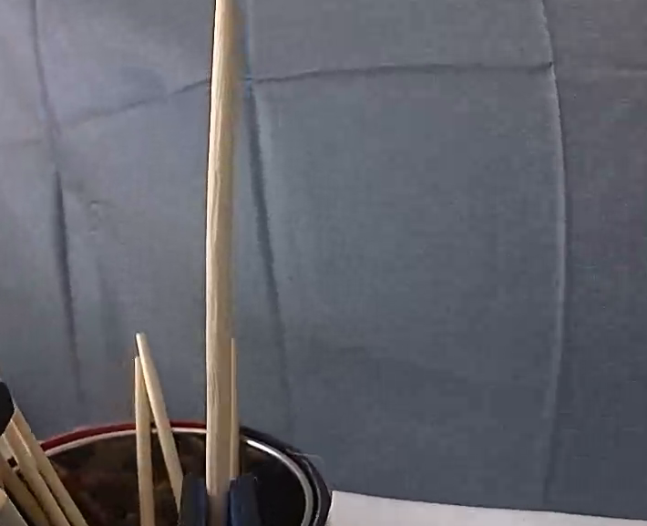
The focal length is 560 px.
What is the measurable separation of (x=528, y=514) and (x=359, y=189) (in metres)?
0.263

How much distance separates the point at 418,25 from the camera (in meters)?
0.345

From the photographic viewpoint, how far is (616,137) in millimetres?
316

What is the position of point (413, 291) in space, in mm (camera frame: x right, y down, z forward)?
(60, 18, 372)

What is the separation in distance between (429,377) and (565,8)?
10.51 inches

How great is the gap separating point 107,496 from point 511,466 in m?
0.294

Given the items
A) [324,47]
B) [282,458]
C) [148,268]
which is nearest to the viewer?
[282,458]

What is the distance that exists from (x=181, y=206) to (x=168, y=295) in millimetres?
73

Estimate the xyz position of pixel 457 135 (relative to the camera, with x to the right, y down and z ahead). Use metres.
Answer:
(0.088, -0.083, 0.348)

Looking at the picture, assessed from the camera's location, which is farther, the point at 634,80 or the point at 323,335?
the point at 323,335

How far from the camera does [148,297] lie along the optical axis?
17.21 inches

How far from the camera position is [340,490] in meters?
0.413

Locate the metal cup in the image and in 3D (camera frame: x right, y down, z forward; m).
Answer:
(302, 478), at (-0.005, 0.063, 0.157)

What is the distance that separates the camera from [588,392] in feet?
1.124

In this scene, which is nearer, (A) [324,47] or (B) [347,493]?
(A) [324,47]

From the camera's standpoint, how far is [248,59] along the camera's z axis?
38.2cm

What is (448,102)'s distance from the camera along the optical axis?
1.137ft

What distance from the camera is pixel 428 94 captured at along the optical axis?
0.349 meters

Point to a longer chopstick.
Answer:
(220, 222)
